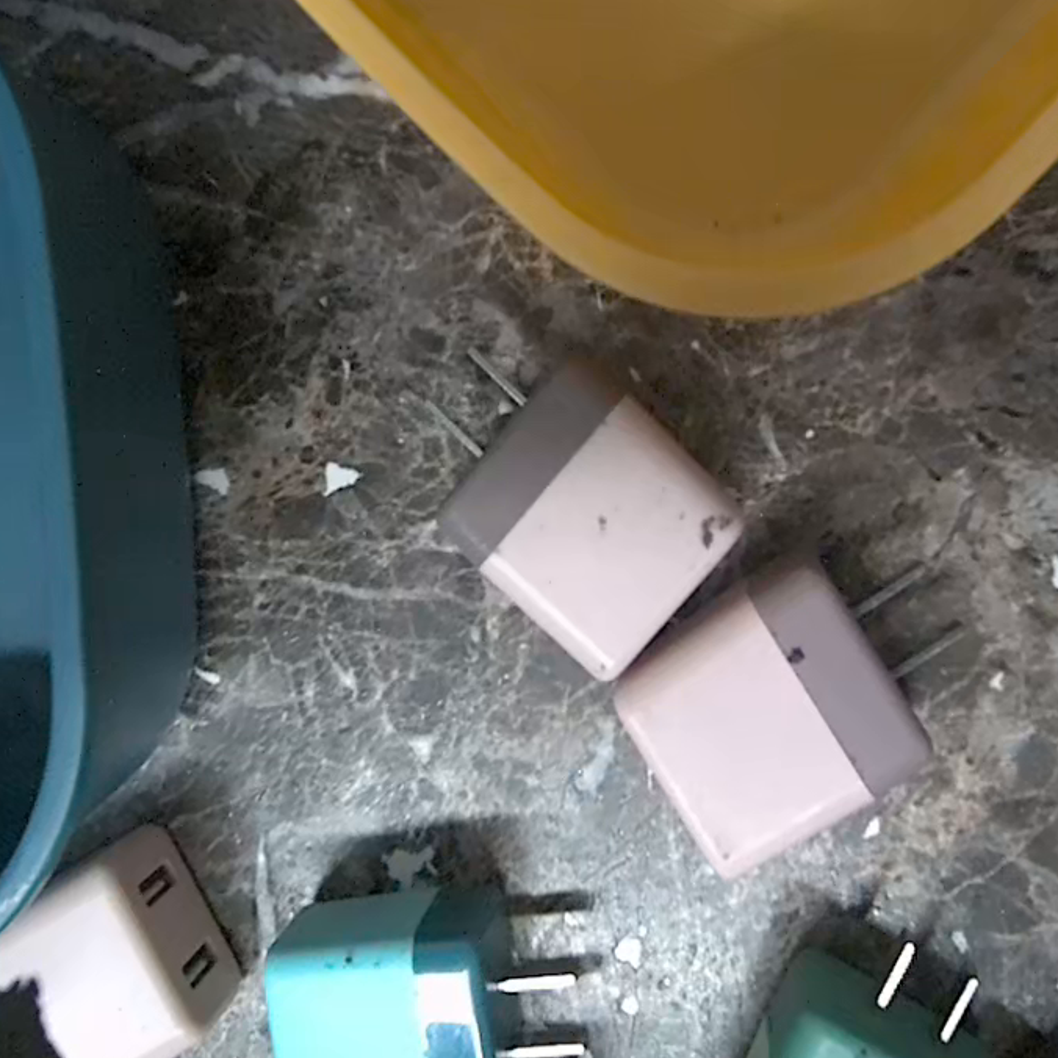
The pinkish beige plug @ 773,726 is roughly 4.5 centimetres across.
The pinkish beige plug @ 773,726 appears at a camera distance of 18.9 centimetres.
